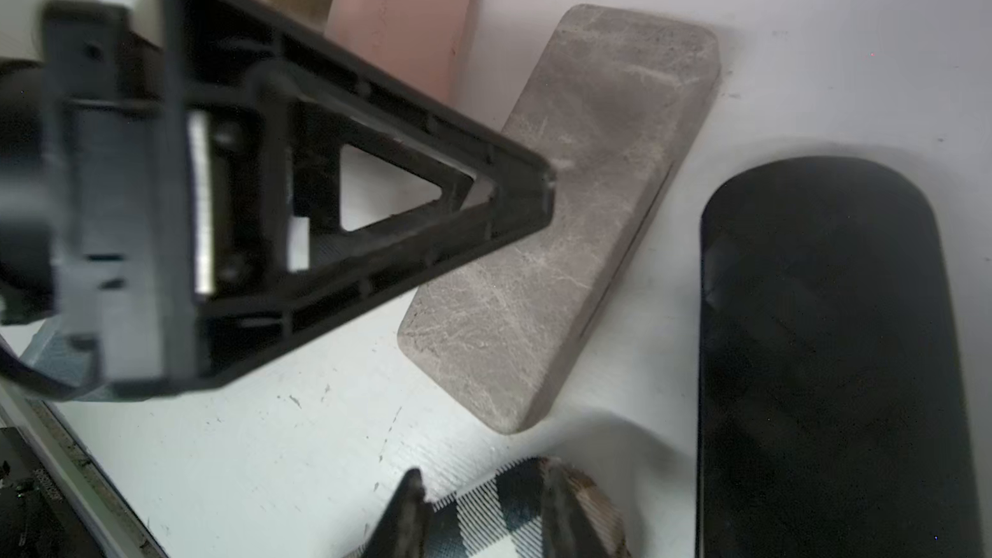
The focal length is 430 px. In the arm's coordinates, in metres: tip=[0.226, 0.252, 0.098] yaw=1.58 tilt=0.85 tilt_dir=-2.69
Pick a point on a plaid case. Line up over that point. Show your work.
Plaid case: pixel (494, 535)
Going straight down, the gripper lands at: (569, 442)
Error right in the picture ~ -0.016 m
Error up in the picture ~ -0.024 m
Picture right, in the arm's axes = (cos(yaw), sin(yaw)) = (cos(1.58), sin(1.58)) = (-0.009, 1.000)
Picture up, in the arm's axes = (-sin(yaw), cos(yaw)) = (-1.000, -0.009)
Move = error right * picture right + error up * picture up = -0.016 * (-0.009, 1.000) + (-0.024) * (-1.000, -0.009) = (0.024, -0.016) m
Goal = tip + move = (0.226, 0.252) + (0.024, -0.016) = (0.250, 0.236) m
Distance to move = sqrt(0.024**2 + (-0.016)**2) = 0.029 m
Lined up to begin with (within 0.02 m)? 0.029 >= 0.02, so no
